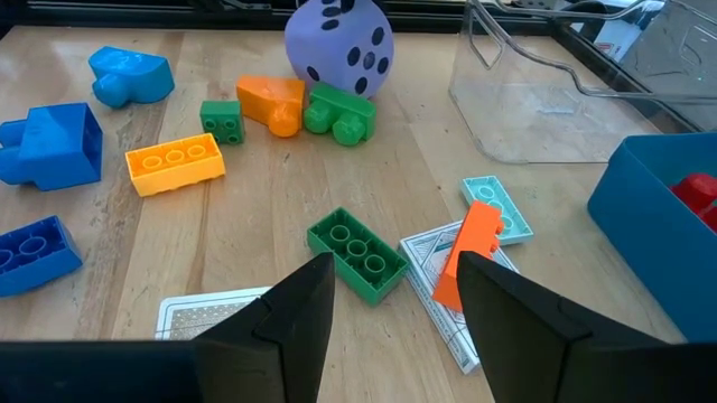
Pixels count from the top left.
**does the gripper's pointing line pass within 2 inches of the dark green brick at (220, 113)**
nope

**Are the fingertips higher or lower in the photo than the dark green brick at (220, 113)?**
lower

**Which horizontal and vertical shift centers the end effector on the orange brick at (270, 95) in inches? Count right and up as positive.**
-3.6, 1.3

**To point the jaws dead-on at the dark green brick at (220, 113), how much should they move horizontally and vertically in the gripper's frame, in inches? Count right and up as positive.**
-5.0, 0.8

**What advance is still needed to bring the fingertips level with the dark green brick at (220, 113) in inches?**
8.2

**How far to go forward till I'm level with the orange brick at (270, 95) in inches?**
9.5

